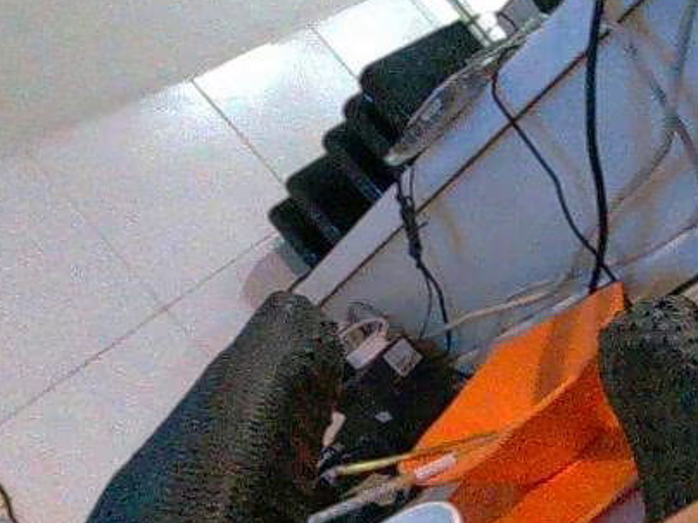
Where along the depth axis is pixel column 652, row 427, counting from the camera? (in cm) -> Somewhere near 8.6 centimeters.
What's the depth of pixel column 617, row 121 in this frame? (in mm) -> I'd estimate 487 millimeters.
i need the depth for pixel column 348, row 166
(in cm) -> Pixel column 348, row 166 sits about 82.2 centimeters away.
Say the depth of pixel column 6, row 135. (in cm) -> Depth: 93.2 centimeters.
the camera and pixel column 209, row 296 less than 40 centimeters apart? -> no
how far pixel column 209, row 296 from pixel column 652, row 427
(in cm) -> Around 89.7 centimeters.
